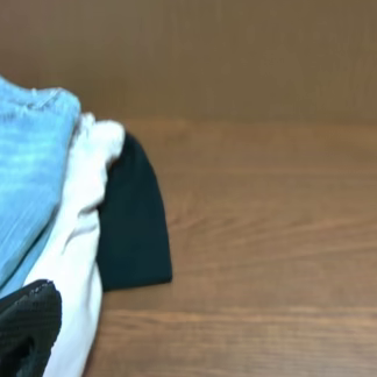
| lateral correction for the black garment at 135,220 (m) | left by 0.110 |
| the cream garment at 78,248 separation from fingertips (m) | 0.263 |
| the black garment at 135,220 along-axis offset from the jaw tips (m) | 0.252 |
